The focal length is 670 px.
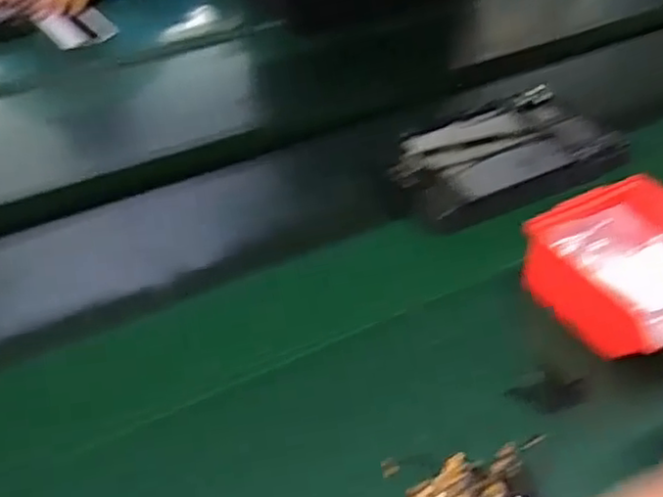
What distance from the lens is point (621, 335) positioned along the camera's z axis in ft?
1.530

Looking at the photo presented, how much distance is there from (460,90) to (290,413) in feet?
2.777

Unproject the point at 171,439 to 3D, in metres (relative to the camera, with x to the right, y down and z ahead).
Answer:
(-0.111, 0.133, 0.465)

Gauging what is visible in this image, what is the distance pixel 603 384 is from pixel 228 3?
3.638ft

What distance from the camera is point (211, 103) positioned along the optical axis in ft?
4.692

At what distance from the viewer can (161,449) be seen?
45.8cm

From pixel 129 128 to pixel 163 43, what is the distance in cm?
18.8

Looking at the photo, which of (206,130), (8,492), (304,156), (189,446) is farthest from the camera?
(206,130)

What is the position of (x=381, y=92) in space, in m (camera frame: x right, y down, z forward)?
(0.085, -0.267, 1.138)

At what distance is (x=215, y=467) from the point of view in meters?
0.470

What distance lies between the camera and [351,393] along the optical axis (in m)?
0.514

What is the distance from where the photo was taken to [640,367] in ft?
1.517

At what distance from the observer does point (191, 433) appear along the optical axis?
0.472 metres

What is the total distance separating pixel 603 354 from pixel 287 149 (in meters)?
0.819

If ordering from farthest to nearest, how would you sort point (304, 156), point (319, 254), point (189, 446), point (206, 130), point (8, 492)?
1. point (206, 130)
2. point (304, 156)
3. point (319, 254)
4. point (189, 446)
5. point (8, 492)

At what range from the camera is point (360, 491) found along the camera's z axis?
0.492m

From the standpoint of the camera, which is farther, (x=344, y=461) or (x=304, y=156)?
(x=304, y=156)

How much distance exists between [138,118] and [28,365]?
37.03 inches

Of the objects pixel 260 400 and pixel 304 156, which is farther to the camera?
pixel 304 156

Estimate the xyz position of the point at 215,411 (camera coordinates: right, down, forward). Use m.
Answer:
(-0.084, 0.119, 0.486)

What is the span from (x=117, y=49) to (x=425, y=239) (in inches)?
35.94

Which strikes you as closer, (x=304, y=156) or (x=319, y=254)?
(x=319, y=254)

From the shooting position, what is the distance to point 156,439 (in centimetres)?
46.0
